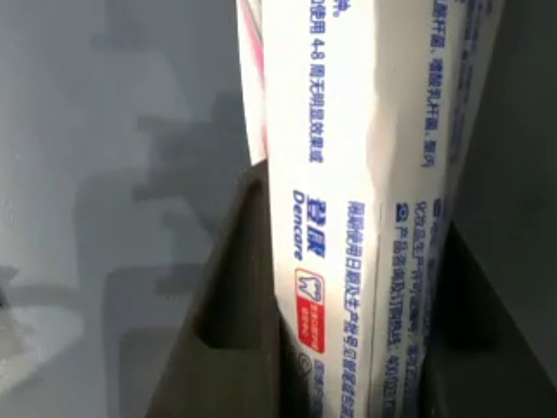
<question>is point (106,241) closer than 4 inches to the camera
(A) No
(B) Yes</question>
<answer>(A) No</answer>
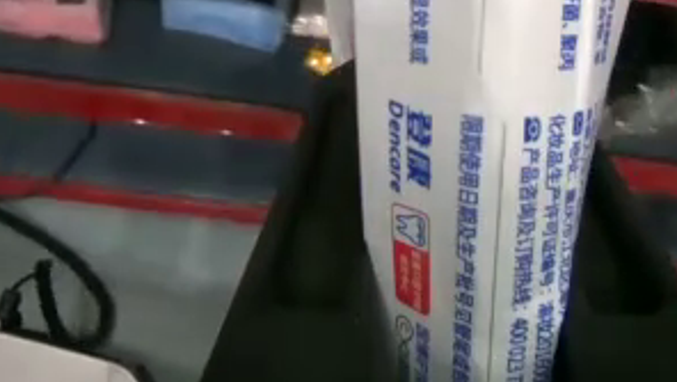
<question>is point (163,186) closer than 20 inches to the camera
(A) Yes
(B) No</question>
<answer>(B) No</answer>
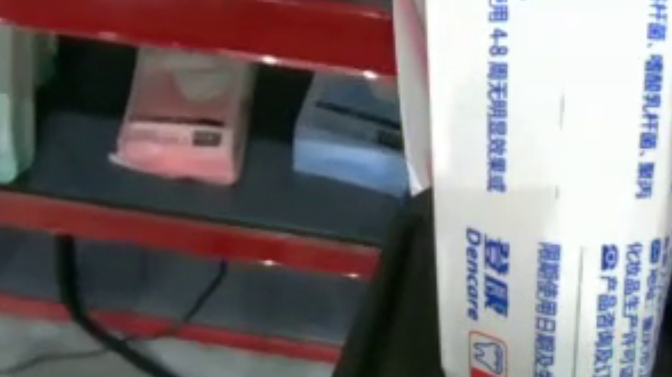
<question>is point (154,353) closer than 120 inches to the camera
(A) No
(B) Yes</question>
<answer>(B) Yes</answer>
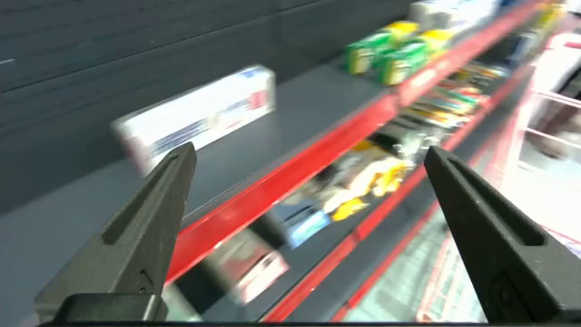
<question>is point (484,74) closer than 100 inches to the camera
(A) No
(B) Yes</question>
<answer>(B) Yes</answer>
